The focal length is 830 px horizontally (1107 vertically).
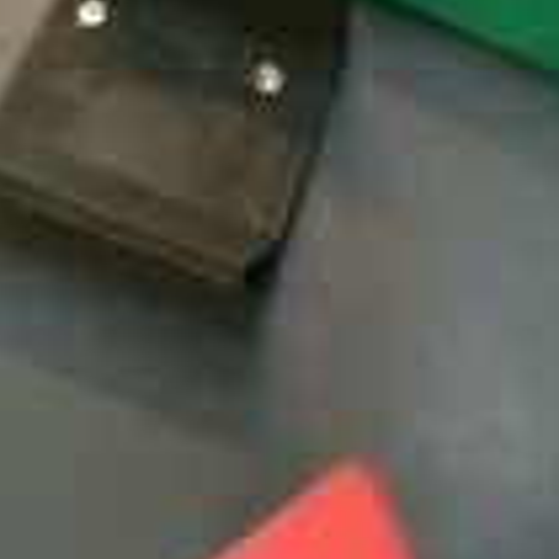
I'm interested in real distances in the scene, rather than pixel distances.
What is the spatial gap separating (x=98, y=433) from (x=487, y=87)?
0.572 ft

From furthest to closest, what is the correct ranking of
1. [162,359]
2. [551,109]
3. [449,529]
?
[551,109] → [162,359] → [449,529]

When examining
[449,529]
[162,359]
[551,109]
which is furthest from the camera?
[551,109]

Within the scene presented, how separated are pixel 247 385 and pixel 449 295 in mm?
75

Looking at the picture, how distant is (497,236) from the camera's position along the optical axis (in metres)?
0.302

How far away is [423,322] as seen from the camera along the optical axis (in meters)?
0.293

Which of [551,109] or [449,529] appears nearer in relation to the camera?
[449,529]

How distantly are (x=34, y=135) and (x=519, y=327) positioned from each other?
18.7 cm

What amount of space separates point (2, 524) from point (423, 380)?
0.455 feet

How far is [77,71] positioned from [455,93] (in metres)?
0.149

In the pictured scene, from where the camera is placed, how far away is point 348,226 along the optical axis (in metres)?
0.309

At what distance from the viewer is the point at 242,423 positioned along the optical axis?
0.942 feet

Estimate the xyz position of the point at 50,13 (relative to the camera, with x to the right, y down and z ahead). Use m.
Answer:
(-0.092, -0.082, 0.346)

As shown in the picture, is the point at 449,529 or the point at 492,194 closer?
the point at 449,529

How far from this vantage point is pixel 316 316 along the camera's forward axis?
0.298 meters

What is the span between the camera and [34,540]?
0.280 m

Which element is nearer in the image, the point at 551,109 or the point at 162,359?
the point at 162,359

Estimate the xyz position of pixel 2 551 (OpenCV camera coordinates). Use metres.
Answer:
(-0.084, 0.062, 0.280)

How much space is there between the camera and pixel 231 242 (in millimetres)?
283

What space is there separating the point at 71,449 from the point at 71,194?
0.206ft

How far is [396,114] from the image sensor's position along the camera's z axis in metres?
0.324

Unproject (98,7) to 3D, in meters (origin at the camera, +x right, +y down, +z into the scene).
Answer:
(-0.072, -0.082, 0.340)

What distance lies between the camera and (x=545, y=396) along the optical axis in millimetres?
280
